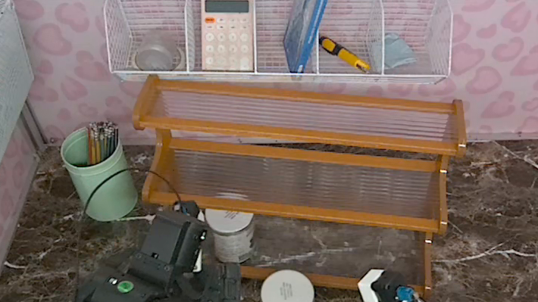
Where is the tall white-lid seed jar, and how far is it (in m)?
(288, 295), 0.881 m
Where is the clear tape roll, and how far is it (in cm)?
(153, 57), 98.0 cm
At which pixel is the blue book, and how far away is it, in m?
(308, 15), 0.887 m
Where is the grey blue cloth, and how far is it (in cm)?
(397, 53), 102.5 cm
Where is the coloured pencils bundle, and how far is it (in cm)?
(102, 136), 100.9 cm
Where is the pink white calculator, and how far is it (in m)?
(227, 24), 0.956 m
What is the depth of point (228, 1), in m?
0.959
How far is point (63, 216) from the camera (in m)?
1.111
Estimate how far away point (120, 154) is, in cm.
102.6
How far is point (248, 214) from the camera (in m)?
0.959
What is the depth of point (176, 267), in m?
0.614
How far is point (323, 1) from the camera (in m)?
0.853
